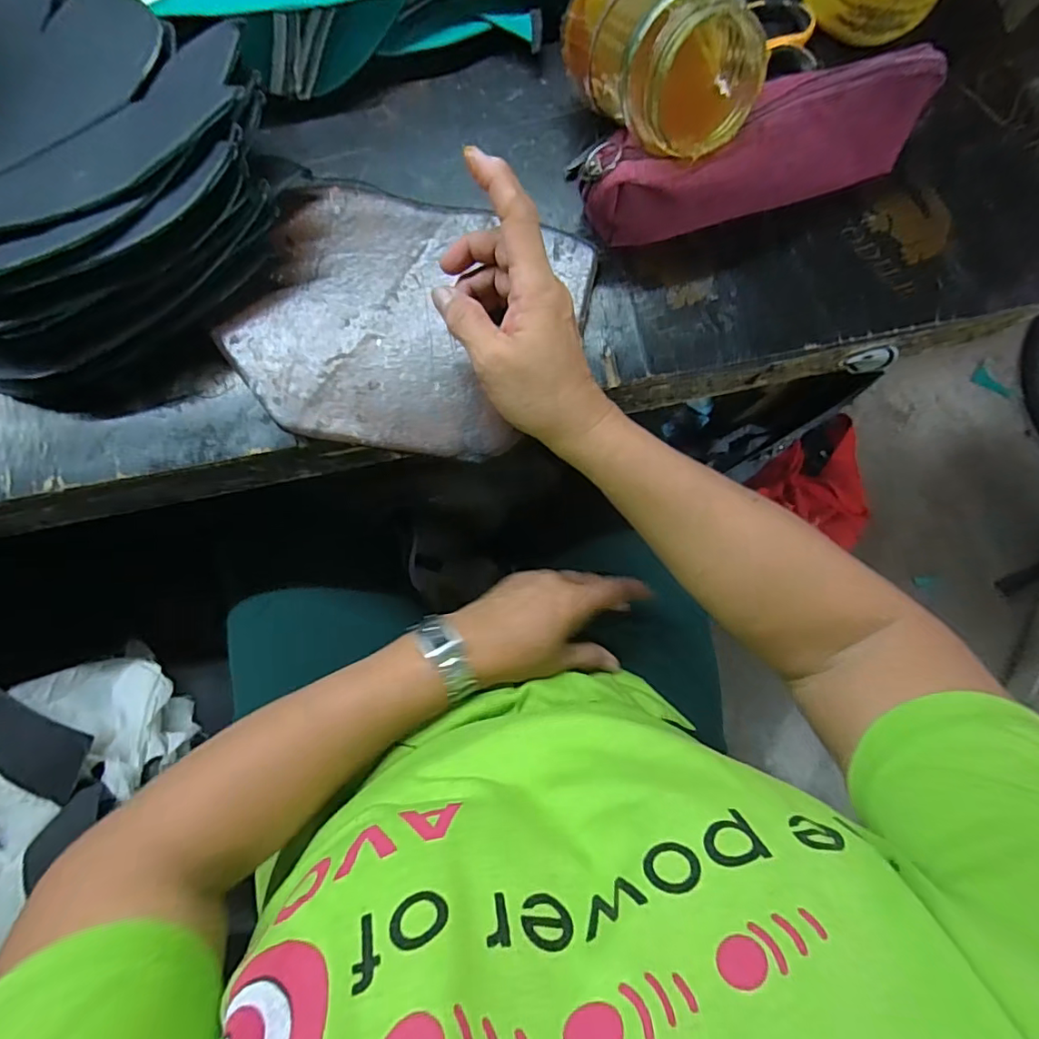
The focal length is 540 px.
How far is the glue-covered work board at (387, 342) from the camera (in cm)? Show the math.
Edge pixels: (270, 247), (587, 314)
Physical size ≈ 22.2 cm
Size in pixels = √((587 − 270)² + (314 − 247)²) = 324 px
Depth = focal length × physical size / size in pixels = 540 × 22.2 / 324 = 37.0 cm
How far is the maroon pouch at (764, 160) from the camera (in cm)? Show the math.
Edge pixels: (579, 184), (946, 79)
Physical size ≈ 24.9 cm
Size in pixels = √((946 − 579)² + (184 − 79)²) = 382 px
Depth = focal length × physical size / size in pixels = 540 × 24.9 / 382 = 35.2 cm
